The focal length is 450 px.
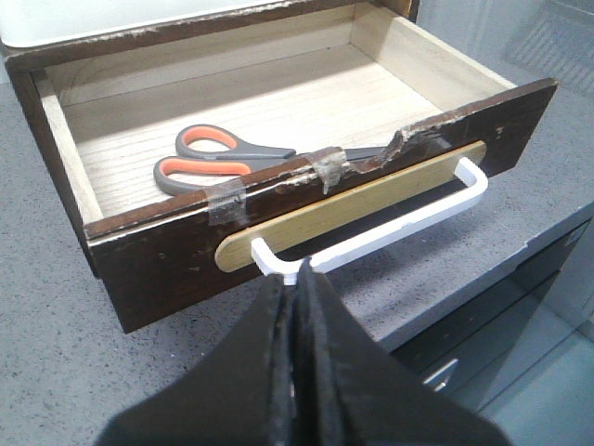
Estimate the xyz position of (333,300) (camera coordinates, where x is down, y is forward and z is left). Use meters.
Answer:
(0.021, 0.097, -0.008)

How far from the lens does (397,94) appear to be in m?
0.418

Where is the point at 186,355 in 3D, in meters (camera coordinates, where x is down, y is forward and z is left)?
(0.120, 0.359, 0.088)

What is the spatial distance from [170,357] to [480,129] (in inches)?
11.09

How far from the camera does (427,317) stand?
0.403 meters

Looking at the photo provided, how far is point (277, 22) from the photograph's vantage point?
0.434 meters

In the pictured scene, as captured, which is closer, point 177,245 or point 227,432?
point 227,432

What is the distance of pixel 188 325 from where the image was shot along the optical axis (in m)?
0.378

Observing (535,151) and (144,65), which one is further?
(535,151)

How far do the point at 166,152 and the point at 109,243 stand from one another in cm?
15.7

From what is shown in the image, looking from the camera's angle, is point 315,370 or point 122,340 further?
point 122,340

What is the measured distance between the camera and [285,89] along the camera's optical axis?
0.416 meters

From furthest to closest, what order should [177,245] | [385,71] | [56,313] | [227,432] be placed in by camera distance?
[385,71]
[56,313]
[177,245]
[227,432]

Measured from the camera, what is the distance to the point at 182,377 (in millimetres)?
66

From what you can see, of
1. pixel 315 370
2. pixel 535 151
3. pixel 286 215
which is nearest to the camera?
pixel 315 370

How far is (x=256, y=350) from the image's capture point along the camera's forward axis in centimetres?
7.5

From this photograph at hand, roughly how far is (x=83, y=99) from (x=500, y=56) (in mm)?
632

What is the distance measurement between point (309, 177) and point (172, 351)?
8.16 inches

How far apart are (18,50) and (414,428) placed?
0.311 m

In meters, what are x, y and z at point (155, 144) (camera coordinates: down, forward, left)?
(-0.045, 0.353, 0.110)

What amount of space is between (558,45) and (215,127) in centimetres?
67.7

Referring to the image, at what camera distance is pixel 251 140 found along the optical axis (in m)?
0.360

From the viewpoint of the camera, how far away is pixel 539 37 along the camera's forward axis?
78.5cm
